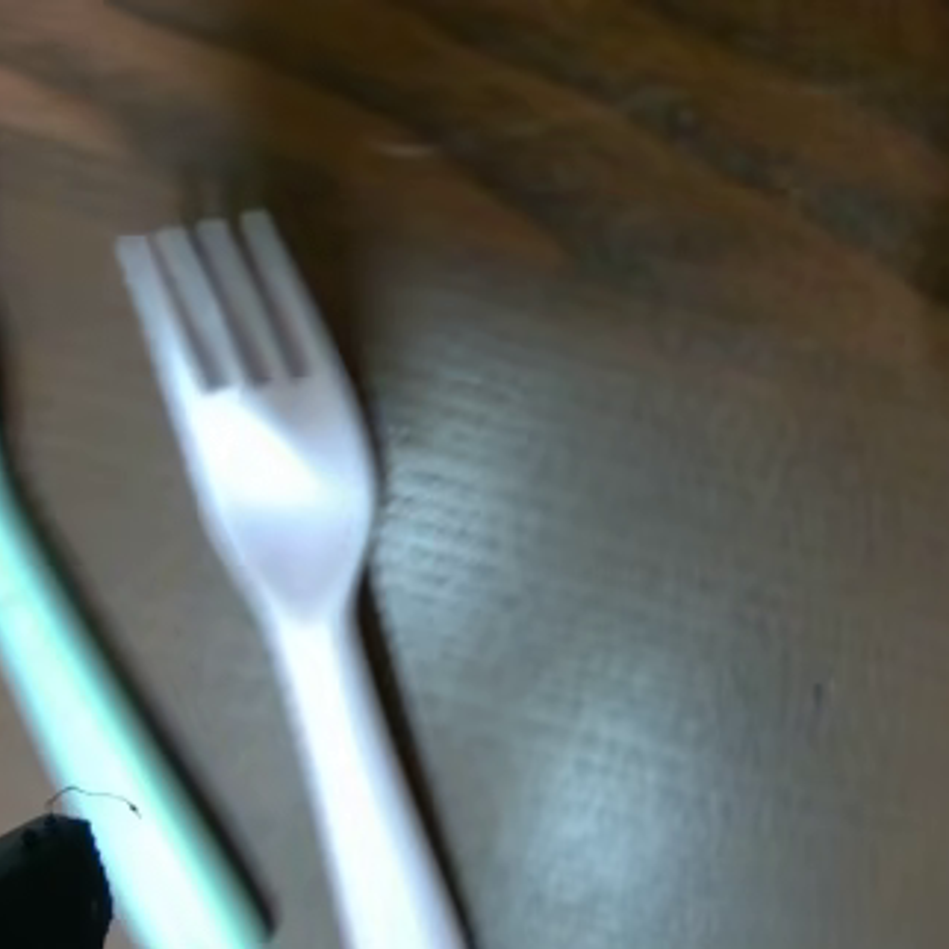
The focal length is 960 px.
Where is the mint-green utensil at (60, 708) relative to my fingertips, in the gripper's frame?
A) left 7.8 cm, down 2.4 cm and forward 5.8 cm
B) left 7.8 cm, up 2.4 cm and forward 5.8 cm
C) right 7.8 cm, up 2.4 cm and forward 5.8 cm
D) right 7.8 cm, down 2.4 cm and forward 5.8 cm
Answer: A
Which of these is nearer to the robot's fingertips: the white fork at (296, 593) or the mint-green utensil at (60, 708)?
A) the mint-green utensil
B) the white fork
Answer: B
